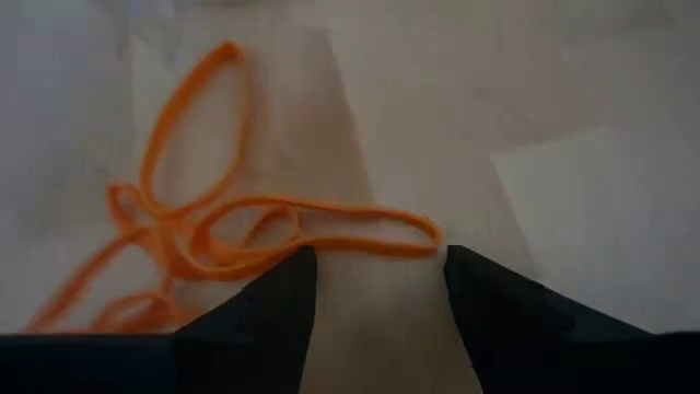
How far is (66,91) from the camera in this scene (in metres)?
0.146

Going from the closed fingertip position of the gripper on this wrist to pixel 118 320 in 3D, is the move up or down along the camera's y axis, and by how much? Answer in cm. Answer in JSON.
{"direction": "down", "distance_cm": 1.9}

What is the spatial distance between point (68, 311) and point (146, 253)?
0.029 metres

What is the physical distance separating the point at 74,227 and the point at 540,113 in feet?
0.550

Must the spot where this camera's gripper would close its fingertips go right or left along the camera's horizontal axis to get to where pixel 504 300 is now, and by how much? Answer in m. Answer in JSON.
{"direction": "right", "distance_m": 0.022}

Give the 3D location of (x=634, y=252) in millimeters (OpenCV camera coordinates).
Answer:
(83, 15, 103)

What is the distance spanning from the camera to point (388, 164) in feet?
0.395

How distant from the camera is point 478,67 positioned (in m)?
0.131

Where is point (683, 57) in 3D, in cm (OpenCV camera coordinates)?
(11.7, -5.0, 12.4)

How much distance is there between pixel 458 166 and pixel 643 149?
6.0 centimetres

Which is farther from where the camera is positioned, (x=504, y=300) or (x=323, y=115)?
(x=323, y=115)

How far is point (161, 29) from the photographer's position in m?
0.154

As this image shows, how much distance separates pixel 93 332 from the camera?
0.360ft

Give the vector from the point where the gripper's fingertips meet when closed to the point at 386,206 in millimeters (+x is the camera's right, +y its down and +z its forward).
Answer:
(1, -17, 6)

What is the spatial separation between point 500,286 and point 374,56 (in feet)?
0.323

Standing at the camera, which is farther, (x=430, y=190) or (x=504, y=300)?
(x=430, y=190)

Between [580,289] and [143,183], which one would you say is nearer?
[580,289]

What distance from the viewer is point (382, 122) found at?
0.127m

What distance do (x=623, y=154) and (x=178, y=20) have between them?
0.596ft

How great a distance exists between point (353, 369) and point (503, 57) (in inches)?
4.72

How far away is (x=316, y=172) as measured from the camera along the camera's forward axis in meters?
0.122

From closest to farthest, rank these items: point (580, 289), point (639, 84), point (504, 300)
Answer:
point (504, 300), point (580, 289), point (639, 84)

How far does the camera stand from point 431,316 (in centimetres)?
10.2

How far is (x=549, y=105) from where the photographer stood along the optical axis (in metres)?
0.122

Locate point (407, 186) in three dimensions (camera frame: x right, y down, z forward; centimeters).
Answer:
(1.8, -0.5, 11.7)

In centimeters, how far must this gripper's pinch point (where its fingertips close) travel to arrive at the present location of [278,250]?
3.4

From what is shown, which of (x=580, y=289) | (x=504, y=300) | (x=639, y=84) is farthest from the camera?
(x=639, y=84)
